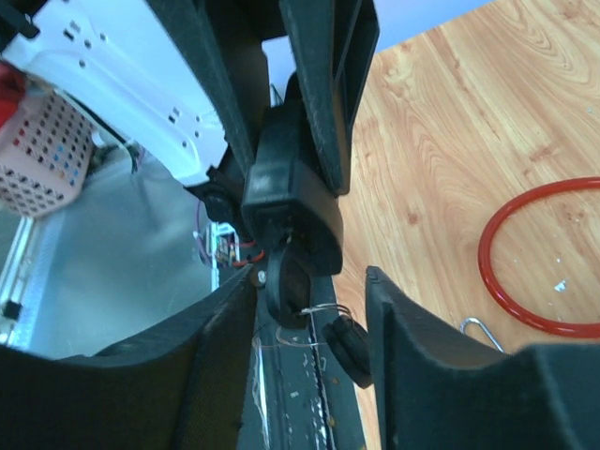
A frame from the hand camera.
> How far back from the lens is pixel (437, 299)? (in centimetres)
About 42.0 cm.
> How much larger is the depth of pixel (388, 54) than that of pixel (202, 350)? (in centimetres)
About 58.0 cm.
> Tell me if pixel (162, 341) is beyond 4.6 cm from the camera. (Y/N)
Y.
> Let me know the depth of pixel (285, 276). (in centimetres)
About 13.0 cm.
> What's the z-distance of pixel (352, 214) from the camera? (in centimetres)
About 52.6 cm.
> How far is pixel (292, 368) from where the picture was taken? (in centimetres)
About 45.1 cm.
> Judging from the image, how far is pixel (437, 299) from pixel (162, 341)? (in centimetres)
About 38.5 cm.
